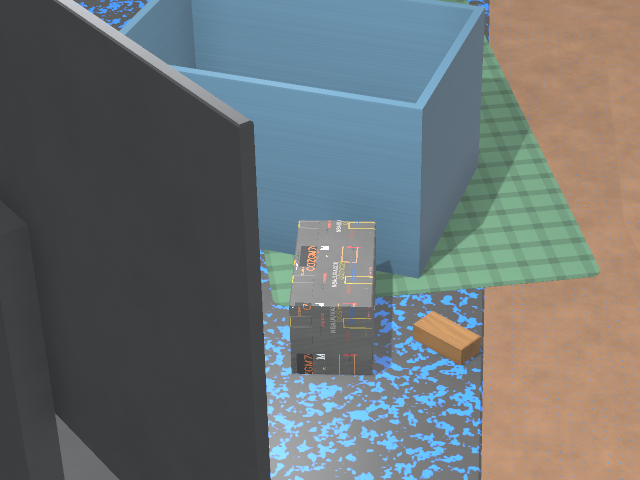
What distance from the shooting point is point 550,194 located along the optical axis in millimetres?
1504

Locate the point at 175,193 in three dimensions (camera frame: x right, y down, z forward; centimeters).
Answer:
(-7.2, -2.3, 78.9)

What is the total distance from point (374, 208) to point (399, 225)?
0.086 ft

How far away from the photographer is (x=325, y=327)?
1.26 meters

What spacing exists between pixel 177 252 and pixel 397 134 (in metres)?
0.54

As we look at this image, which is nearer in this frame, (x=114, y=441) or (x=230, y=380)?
(x=230, y=380)

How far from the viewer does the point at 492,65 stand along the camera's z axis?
1720mm

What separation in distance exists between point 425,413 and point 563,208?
0.32 meters

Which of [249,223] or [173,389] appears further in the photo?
[173,389]

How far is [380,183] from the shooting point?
4.439 feet

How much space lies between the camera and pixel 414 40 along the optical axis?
1.49m

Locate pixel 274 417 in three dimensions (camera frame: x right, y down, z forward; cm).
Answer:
(-3.6, 13.9, 124.4)

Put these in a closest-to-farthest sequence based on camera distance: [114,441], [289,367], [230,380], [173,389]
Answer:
1. [230,380]
2. [173,389]
3. [114,441]
4. [289,367]

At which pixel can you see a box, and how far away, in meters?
(333, 298), 1.254 meters

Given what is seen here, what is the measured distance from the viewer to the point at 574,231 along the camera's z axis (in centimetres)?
145.1

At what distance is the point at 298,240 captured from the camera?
4.339ft

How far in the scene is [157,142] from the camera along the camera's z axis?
785mm

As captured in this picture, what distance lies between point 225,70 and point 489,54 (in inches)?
12.77
